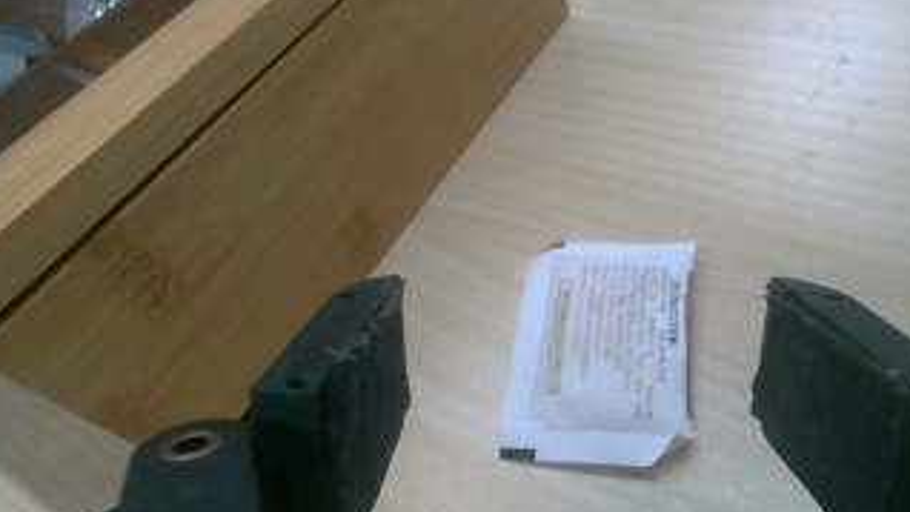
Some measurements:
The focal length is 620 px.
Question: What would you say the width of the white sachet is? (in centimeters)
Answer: 4.8 centimeters

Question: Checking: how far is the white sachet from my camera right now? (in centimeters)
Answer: 16.7 centimeters

